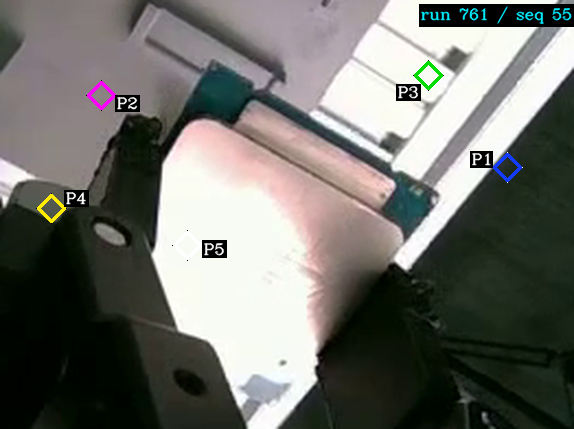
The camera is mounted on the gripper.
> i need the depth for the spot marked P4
roughly 4.5in
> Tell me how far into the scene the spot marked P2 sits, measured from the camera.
roughly 13.3in
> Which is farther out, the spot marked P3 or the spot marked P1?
the spot marked P1
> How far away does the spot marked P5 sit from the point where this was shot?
roughly 5.7in
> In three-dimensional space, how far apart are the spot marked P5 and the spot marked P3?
roughly 8.8in
